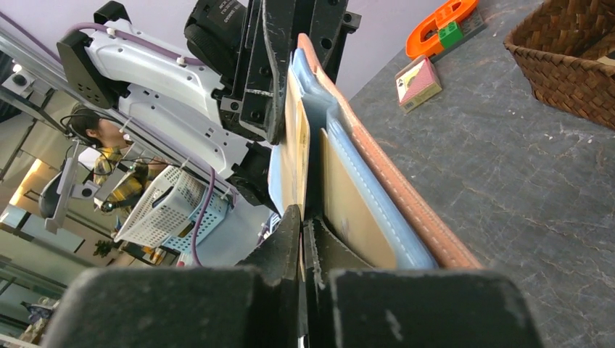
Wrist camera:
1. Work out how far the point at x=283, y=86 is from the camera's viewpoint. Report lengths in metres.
0.160
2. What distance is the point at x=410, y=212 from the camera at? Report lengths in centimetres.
7.6
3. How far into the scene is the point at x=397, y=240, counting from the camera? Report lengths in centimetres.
7.3
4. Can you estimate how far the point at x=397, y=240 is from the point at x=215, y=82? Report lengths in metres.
0.322
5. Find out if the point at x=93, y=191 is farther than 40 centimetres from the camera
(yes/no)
Yes.
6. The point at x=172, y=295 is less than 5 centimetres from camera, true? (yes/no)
Yes.
